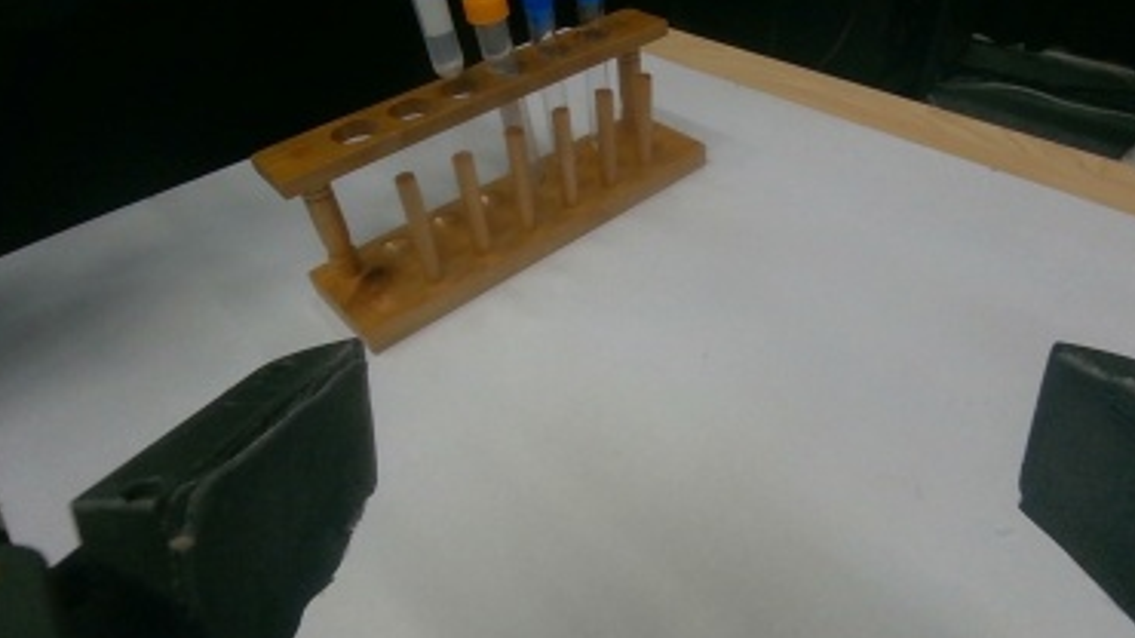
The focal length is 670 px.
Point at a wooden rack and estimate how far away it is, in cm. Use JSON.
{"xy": [397, 280], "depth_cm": 34.0}
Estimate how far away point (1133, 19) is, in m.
1.743
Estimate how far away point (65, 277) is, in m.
0.381
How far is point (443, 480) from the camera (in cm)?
27.0
